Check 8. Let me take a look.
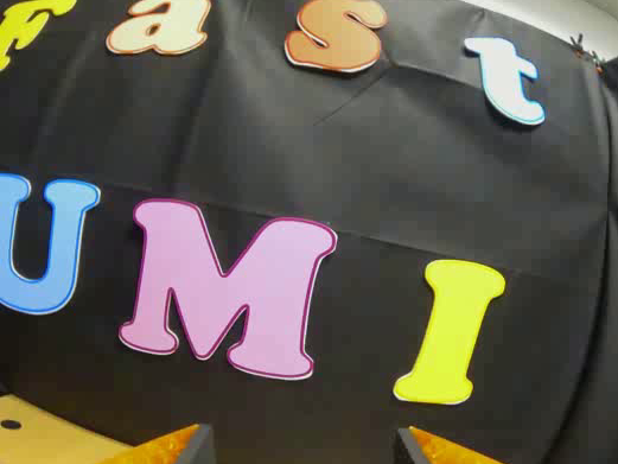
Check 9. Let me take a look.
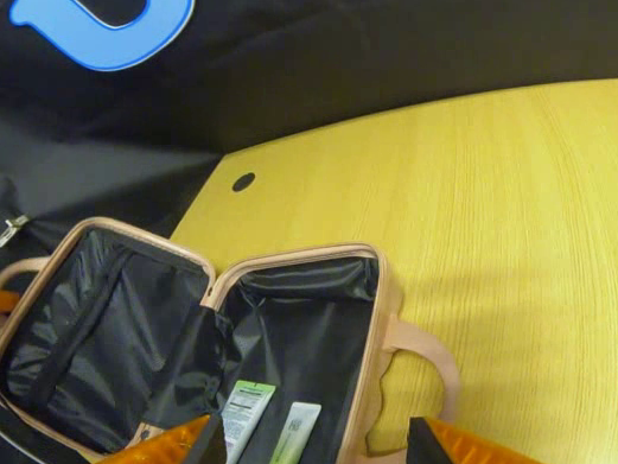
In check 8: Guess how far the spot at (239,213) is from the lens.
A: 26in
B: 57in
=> A
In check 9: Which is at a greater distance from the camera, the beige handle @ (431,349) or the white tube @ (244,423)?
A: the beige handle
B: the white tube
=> B
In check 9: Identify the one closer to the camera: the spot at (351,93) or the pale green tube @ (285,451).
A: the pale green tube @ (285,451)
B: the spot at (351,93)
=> A
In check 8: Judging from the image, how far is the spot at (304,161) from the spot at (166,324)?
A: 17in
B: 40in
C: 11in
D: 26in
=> A
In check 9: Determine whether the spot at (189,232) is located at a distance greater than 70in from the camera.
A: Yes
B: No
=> B
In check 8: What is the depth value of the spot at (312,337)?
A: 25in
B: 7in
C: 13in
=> A
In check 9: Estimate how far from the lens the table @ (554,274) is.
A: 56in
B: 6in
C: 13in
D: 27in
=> C
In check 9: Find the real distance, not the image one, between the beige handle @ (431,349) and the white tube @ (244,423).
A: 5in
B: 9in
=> B
